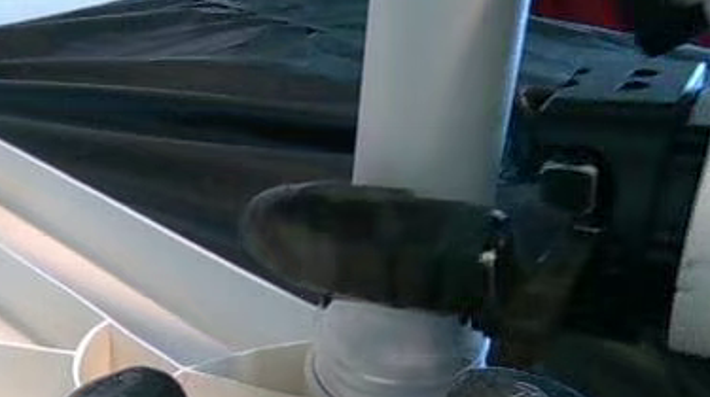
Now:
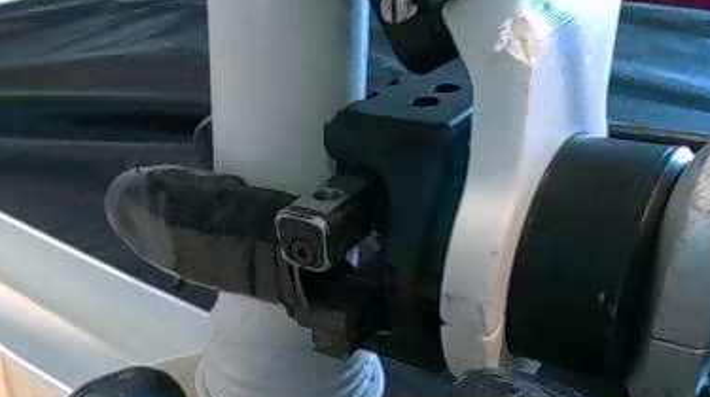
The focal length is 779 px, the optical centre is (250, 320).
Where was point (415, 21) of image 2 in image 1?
moved
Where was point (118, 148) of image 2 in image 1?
[208, 148]
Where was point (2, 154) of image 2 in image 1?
[94, 145]
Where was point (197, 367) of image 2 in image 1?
[306, 357]
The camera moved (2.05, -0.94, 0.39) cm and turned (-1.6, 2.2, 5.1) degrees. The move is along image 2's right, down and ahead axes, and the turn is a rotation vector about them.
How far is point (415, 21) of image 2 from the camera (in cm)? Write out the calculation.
Same point in image 1: it moved, so can't triangulate
Estimated depth ≈ 13.2 cm
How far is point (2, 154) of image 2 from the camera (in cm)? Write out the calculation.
Same point in image 1: (94, 145)
Lens distortion: small
Without the rotation = (94, 145) rotated by (1.6, -2.2, -5.1) degrees = (45, 137)
Disparity in x = 45 − 2 = 43 px
Pixels from centre = 45 − 250 = -205 px
Depth = (focal length × move right − pixels from centre × move ahead) ÷ disparity = (779 × 2.05 − (-205) × 0.39) ÷ 43 = (1596.95 − (-79.95)) ÷ 43 = 1676.9 ÷ 43 = 39.0 cm
